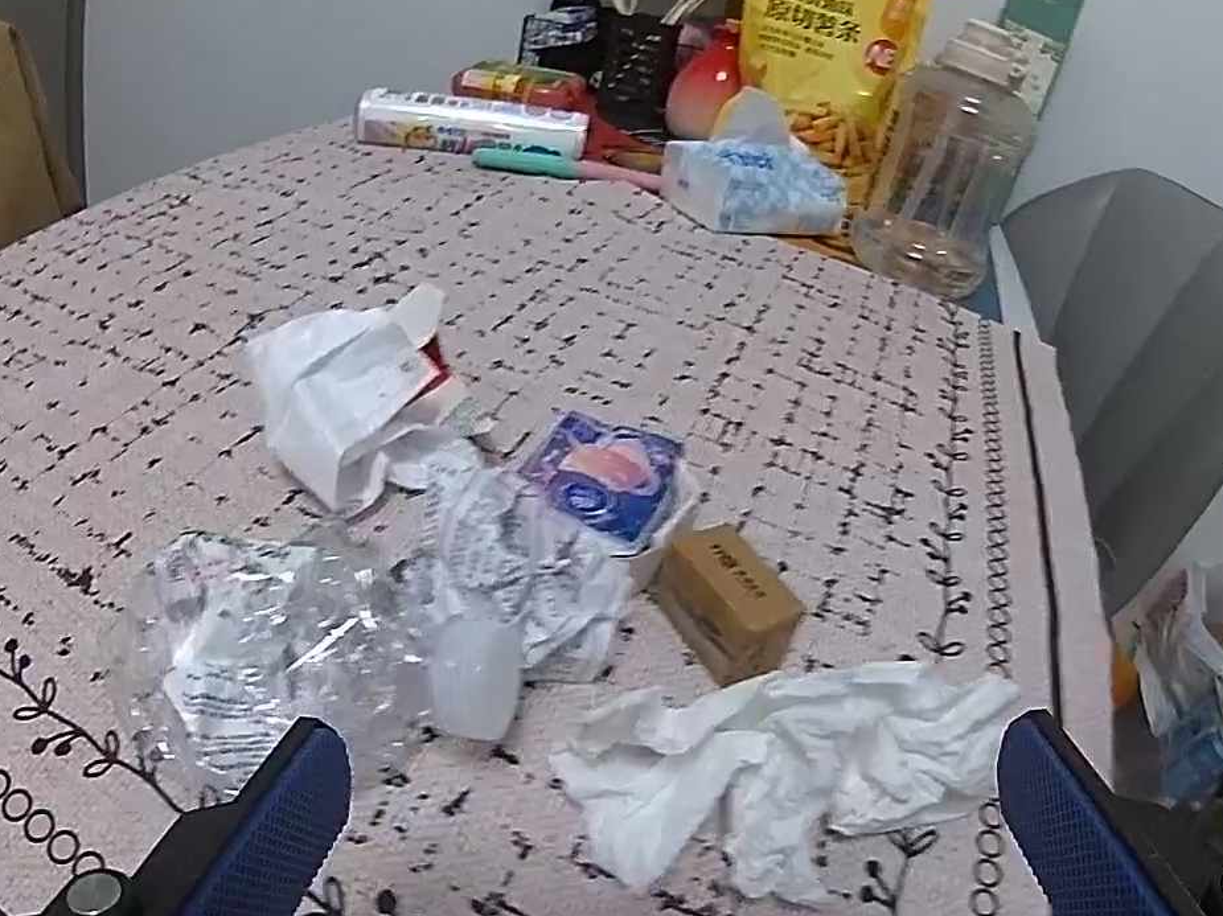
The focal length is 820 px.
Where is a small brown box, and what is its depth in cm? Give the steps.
Position in the image: (734, 611)
Endpoints: (682, 636), (771, 567)
Size in the image = √((771 − 682)² + (636 − 567)²) = 113 px
Real size ≈ 3.8 cm
Distance = focal length × real size / size in the image = 820 × 3.8 / 113 = 27.6 cm
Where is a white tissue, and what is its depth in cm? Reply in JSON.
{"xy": [858, 731], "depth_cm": 19.2}
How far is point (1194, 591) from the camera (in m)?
1.049
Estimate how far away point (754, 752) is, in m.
0.203
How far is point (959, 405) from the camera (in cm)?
48.2
